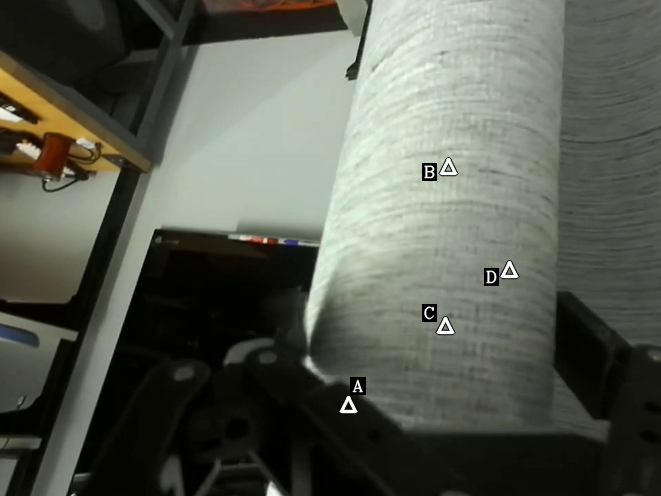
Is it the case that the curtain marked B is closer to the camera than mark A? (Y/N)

N

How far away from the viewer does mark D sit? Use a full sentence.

The distance between the lens and mark D is 13.7 centimeters.

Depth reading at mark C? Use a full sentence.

From the viewpoint of this photo, mark C is 12.8 centimeters away.

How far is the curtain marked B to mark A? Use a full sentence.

The curtain marked B and mark A sit about 8.1 centimeters from each other.

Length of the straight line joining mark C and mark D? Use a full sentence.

The distance of mark C from mark D is about 2.6 centimeters.

